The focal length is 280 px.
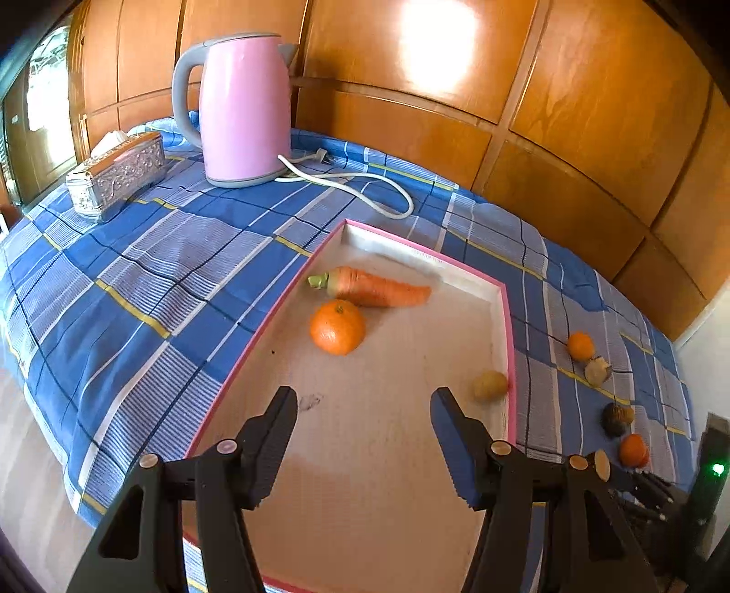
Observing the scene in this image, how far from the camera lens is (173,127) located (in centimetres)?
46.5

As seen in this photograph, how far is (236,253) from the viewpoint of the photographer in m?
0.260

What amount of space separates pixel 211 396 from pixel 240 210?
0.787 ft

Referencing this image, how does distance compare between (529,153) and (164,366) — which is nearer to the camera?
(164,366)

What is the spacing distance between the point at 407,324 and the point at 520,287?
19.8cm

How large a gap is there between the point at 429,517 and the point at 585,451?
0.607 feet

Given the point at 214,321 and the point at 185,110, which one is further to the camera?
the point at 185,110

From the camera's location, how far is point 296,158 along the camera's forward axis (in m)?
0.425

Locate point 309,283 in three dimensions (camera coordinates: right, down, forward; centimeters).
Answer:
(-4.4, -2.8, 23.0)

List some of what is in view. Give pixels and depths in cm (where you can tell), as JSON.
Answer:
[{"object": "small yellowish fruit", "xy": [490, 386], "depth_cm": 19.2}, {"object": "silver tissue box", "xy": [118, 174]}, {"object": "pink-rimmed tray", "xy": [508, 329], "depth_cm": 23.2}, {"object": "carrot", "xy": [378, 288], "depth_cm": 23.0}, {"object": "white cord", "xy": [385, 183]}, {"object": "pink kettle", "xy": [244, 110], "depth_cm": 27.0}]

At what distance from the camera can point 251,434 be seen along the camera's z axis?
0.261 ft

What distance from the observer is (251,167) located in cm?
33.5

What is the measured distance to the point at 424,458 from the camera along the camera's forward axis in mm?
169

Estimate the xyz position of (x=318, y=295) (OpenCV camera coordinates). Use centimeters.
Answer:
(-3.7, -1.8, 23.5)

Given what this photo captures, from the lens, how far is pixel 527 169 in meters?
0.377

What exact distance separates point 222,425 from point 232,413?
0.44 inches

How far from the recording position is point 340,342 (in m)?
0.189
